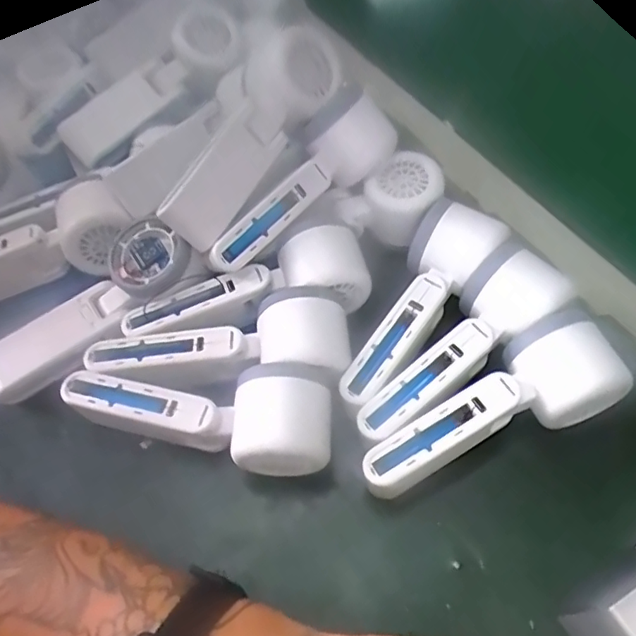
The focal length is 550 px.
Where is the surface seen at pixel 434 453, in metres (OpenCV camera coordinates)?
(0.065, 0.075, 0.307)

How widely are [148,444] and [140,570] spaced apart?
0.347 feet

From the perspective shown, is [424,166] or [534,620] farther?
[424,166]

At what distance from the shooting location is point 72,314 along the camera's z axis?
389 mm

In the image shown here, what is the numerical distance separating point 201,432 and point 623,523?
248 mm

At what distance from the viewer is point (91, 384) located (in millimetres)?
342

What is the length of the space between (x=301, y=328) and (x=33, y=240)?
0.663ft

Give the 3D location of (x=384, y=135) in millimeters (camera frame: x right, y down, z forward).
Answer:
(51, -138, 419)

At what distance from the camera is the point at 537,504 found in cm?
32.6

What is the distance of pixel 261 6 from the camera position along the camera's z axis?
492 mm

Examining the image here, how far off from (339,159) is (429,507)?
0.245m

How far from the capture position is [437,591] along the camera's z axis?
0.306 meters

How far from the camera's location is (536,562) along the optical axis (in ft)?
1.020

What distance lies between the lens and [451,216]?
0.371 meters

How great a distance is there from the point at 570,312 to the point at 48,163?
15.91 inches

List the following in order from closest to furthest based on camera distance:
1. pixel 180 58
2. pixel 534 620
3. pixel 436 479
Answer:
pixel 534 620 < pixel 436 479 < pixel 180 58

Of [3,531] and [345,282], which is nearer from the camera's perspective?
[3,531]

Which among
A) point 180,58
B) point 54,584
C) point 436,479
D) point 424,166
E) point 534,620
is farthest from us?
point 180,58

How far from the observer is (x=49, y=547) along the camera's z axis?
0.888ft

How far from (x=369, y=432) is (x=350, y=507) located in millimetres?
52

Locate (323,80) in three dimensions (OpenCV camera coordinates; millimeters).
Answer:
(4, -165, 383)

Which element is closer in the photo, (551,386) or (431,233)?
(551,386)

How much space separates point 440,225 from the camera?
37.1 cm
